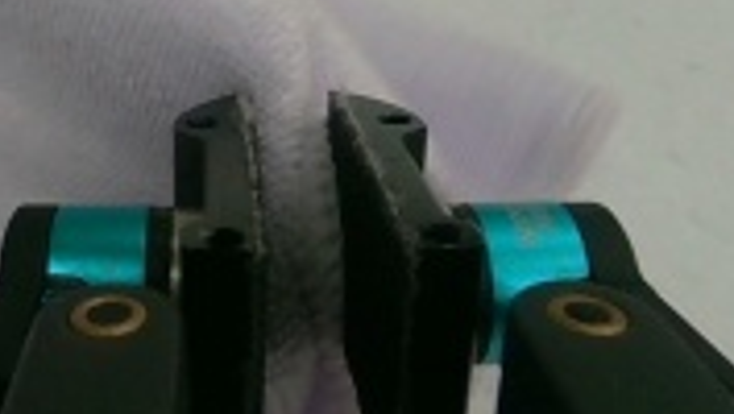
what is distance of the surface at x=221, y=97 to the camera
11.4 cm
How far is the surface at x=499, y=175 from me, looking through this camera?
14.0 cm
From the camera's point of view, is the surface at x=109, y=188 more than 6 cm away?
yes
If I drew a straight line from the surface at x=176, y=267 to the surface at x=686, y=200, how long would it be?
10.6 cm
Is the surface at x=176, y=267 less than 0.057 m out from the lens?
no
